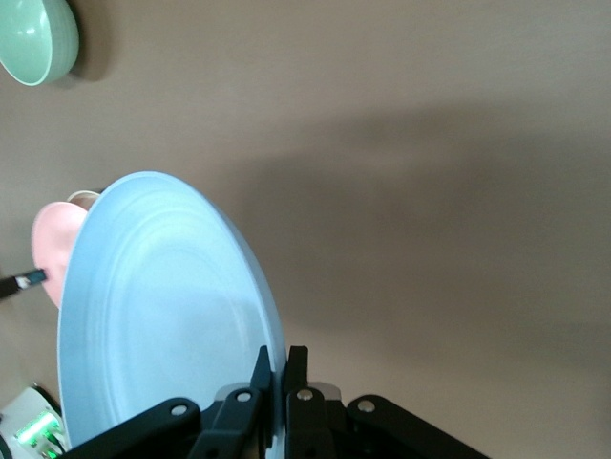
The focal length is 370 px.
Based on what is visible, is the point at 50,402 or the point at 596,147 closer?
the point at 596,147

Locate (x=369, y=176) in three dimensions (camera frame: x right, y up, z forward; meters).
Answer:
(0.060, 0.053, 0.356)

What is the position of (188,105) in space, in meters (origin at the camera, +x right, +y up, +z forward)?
(-0.140, 0.146, 0.430)

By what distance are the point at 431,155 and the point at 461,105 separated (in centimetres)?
4.6

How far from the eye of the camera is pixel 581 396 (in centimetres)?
33.0

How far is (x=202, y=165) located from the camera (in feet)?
1.476

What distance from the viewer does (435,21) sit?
288 mm

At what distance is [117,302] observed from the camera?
22.6 centimetres

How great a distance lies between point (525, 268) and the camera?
0.317 m

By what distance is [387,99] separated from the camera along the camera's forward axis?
325mm

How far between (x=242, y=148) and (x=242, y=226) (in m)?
0.094

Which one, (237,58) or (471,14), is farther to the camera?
(237,58)

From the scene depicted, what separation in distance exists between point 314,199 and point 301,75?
12.4 cm

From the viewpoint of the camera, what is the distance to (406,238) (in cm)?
35.8

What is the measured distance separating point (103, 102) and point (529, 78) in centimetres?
49.8

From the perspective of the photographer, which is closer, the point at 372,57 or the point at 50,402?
the point at 372,57

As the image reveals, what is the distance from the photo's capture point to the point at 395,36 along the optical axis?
12.00 inches

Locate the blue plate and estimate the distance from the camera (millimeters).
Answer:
(163, 316), 214 millimeters
